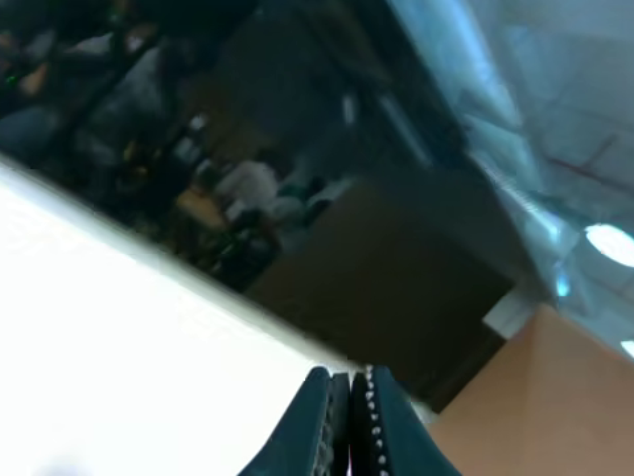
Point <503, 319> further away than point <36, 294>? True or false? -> True
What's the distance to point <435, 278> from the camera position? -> 44.4 in
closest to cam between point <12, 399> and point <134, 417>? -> Point <12, 399>
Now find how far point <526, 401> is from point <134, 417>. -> 30.3 in
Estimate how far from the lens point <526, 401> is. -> 35.2 in
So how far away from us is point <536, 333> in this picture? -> 37.5 in
